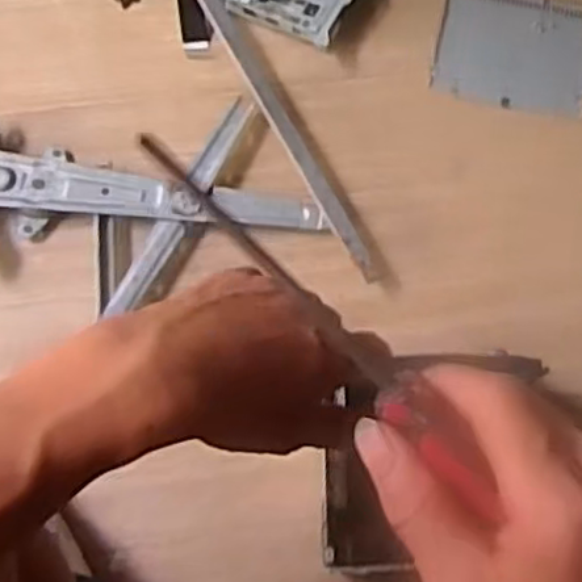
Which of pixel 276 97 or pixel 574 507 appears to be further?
pixel 276 97

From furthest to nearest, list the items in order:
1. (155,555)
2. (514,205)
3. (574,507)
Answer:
(514,205) → (155,555) → (574,507)

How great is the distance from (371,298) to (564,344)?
0.661 feet

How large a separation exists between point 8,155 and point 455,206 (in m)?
0.486

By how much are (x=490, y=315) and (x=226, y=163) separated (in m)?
0.331

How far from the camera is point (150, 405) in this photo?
13.74 inches

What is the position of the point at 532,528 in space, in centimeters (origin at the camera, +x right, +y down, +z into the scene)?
(7.2, 7.0, 26.0)

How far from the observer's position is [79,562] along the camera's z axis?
0.822 metres

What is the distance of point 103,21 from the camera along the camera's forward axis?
3.418 feet

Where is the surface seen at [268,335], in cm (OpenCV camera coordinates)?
(-0.9, 1.9, 37.9)

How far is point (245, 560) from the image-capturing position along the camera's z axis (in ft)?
2.761

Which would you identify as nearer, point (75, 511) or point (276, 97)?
point (75, 511)

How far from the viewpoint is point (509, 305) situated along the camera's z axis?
89.0 centimetres

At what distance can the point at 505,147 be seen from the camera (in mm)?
953

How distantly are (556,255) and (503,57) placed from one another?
0.250 meters

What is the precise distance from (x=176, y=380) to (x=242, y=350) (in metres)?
0.032

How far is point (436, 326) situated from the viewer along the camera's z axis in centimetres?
88.2

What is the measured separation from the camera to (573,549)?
0.254 meters

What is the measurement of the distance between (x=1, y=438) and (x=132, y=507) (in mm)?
532

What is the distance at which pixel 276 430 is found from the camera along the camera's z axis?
0.406 metres

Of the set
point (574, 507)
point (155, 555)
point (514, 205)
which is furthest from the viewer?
point (514, 205)

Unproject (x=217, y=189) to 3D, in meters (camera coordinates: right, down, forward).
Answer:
(-0.078, -0.109, 0.939)

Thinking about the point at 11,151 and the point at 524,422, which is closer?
the point at 524,422
